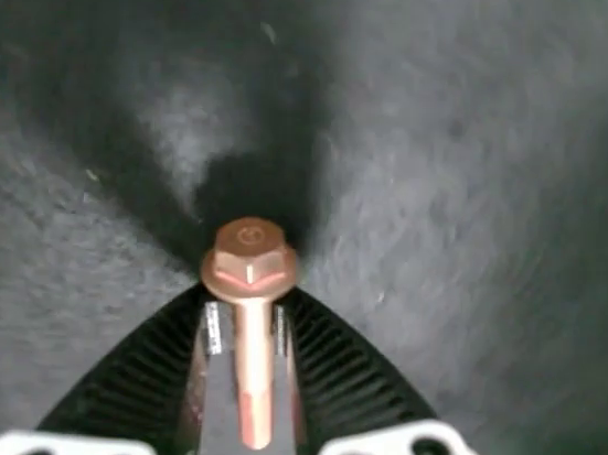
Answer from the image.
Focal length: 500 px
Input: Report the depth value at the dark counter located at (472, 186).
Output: 11cm
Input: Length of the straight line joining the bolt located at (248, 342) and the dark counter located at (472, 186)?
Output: 6cm
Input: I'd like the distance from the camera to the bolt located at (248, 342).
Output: 12cm
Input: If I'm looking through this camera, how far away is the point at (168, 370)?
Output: 9cm
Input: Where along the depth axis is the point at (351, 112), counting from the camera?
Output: 10cm
